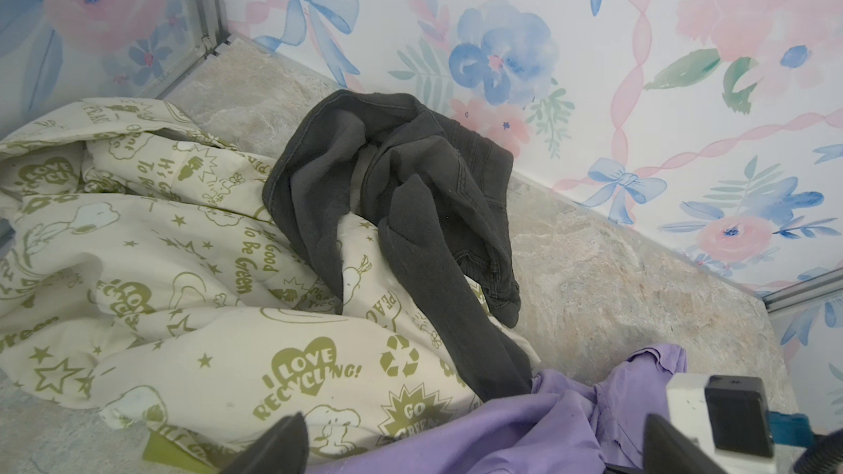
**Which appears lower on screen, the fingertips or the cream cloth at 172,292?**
The fingertips

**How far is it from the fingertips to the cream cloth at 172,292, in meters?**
0.250 m

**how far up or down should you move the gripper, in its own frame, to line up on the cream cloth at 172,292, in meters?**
Down by 0.051 m

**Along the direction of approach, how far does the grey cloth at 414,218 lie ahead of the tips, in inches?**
9.0 in

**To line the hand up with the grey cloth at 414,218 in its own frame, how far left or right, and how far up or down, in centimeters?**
Left by 5.0 cm and down by 4.1 cm

